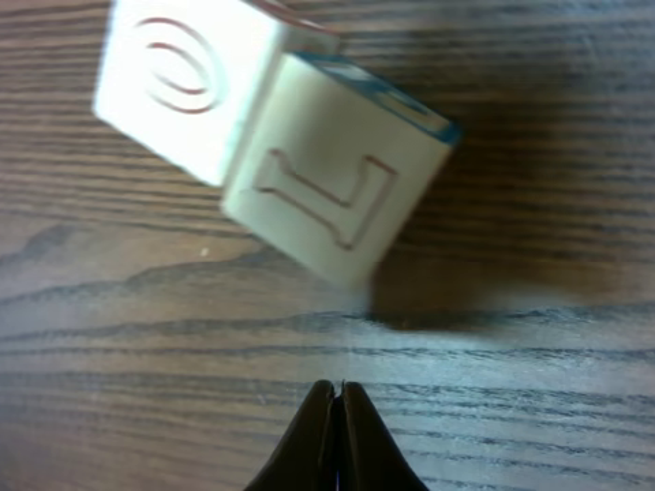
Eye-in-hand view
Q: Give the 3D distance separating the point at (603, 363) and the point at (497, 288).
A: 0.028 m
Q: Need depth of the point at (603, 363) from the camera.
A: 0.096 m
Q: Not the pixel distance, the real one: how far is the point at (481, 295) from the point at (284, 461)?
A: 0.059 m
Q: How much is the distance from the point at (557, 314) to the point at (616, 278)?
A: 0.014 m
Q: am i right that the point at (284, 461) is further from camera than the point at (616, 278)
A: no
Q: Verify: the point at (497, 288) has smaller depth from the camera than the point at (135, 397).
A: yes
Q: Check whether the distance from the camera to the point at (481, 295) is below 0.06 m.
A: no
